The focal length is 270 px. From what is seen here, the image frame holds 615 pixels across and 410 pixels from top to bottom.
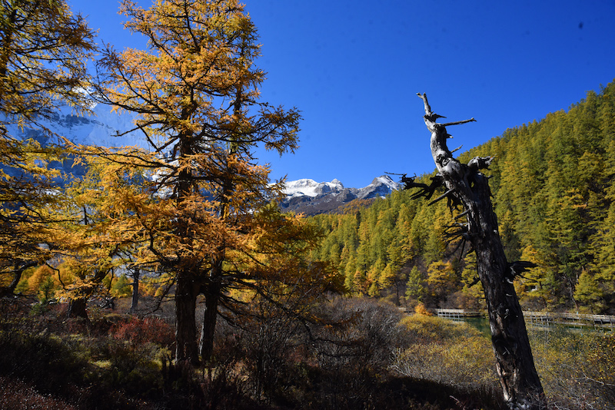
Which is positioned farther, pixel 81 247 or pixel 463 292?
pixel 463 292

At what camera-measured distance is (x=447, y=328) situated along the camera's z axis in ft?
84.1

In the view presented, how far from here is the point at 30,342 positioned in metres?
5.89

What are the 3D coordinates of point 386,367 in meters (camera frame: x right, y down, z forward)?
(3.46, 7.13, 11.97)

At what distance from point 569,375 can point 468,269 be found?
1557 inches

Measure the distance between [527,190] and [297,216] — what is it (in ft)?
213

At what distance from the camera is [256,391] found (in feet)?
18.8

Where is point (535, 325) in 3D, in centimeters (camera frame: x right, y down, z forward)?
(2006, 1066, 2402)

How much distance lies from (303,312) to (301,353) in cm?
569

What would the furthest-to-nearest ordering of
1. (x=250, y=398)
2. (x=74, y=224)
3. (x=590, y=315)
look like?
(x=590, y=315)
(x=74, y=224)
(x=250, y=398)

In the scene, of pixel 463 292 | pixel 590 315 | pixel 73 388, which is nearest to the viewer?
pixel 73 388

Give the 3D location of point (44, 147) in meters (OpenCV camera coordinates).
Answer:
(-5.87, -1.29, 6.08)

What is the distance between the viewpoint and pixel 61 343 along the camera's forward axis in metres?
6.66

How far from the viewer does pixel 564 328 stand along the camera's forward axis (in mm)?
24781

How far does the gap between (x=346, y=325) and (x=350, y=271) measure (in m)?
54.4

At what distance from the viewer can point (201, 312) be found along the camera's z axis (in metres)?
21.1

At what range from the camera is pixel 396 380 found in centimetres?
975

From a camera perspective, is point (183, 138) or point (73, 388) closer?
point (73, 388)

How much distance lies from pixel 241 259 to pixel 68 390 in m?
3.85

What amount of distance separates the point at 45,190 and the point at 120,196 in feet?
11.7

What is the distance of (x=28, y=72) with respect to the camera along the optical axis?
5684mm

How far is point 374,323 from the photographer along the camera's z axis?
14.8 metres

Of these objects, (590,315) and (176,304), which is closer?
(176,304)
